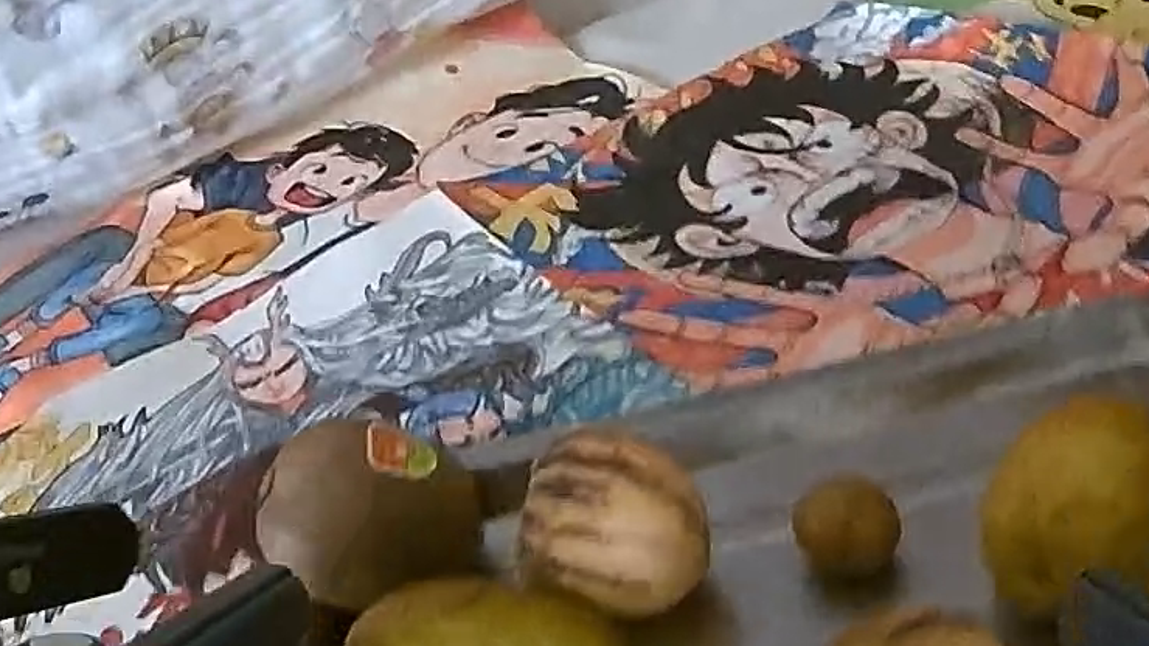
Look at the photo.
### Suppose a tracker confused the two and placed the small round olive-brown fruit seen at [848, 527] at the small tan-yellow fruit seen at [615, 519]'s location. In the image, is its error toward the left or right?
left

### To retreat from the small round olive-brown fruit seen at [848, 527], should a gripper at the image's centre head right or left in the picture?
left

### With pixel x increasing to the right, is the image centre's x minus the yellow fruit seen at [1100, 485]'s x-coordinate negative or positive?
negative

